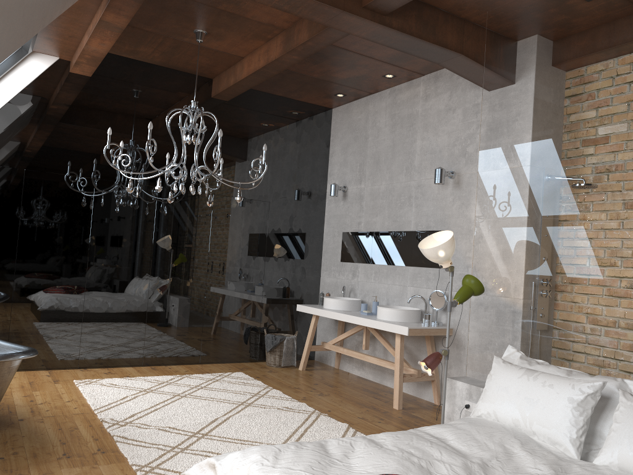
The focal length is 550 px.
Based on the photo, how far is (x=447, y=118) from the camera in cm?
552

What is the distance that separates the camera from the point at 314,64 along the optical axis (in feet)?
18.9

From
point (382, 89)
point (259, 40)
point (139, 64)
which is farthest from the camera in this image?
point (382, 89)

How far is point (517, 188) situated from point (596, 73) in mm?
892

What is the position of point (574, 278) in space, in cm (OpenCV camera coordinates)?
(166, 26, 353)

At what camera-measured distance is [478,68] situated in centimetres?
467

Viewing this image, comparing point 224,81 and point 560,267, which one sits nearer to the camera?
point 560,267

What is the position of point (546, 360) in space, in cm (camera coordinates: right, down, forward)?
(153, 82, 365)

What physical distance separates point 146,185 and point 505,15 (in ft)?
13.1

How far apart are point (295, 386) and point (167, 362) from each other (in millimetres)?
1577

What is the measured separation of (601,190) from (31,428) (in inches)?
162

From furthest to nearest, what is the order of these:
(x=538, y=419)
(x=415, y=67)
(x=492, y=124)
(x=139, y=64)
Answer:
(x=139, y=64) → (x=415, y=67) → (x=492, y=124) → (x=538, y=419)

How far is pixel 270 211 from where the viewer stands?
6894 mm

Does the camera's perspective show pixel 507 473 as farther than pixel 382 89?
No

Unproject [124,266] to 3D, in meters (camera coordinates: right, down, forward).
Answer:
(-2.09, 0.31, 5.96)

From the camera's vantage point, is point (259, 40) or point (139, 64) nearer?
point (259, 40)

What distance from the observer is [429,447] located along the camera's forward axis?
273 cm

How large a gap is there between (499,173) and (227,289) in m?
3.64

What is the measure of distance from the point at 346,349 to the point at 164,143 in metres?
3.10

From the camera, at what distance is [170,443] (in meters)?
3.66

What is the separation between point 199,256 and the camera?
641cm

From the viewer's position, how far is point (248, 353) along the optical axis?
6.74m

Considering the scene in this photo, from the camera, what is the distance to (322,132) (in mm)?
7301
